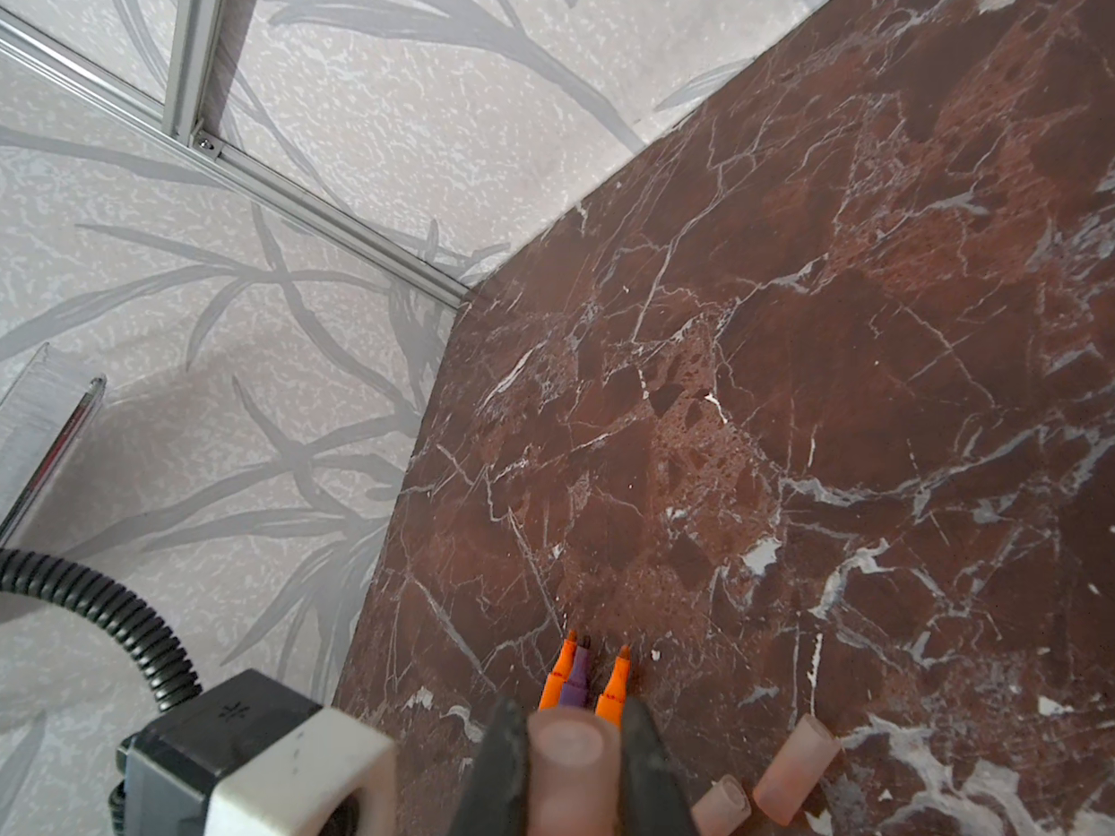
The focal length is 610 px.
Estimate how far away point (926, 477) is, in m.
0.242
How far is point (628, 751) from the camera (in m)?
0.076
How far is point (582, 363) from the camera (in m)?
0.507
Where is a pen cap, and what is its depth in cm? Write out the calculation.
Pixel: (809, 748)
Opposite edges: (765, 813), (825, 727)
Span in pixels = sqrt((825 - 765)^2 + (813 - 727)^2) = 105 px
True span: about 3.9 cm
Distance from the camera = focal length * true span / span in pixels = 610 * 3.9 / 105 = 22.7 cm
